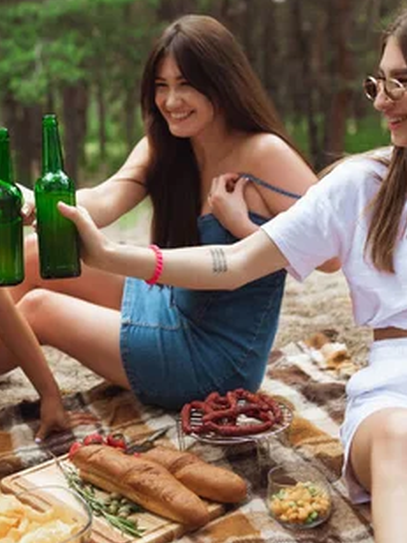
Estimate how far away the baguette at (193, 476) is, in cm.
288.1
